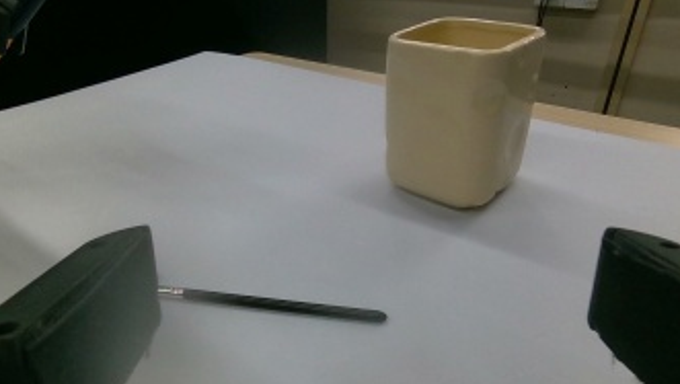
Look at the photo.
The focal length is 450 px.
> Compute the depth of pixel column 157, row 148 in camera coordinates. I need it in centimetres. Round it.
About 42 centimetres.
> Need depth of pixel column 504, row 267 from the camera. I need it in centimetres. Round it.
About 26 centimetres.
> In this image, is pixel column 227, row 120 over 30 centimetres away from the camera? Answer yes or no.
Yes.
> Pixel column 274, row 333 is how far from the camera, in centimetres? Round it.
About 22 centimetres.
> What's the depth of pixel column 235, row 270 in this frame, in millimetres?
About 268 millimetres.
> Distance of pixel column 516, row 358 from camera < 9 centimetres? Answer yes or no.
No.
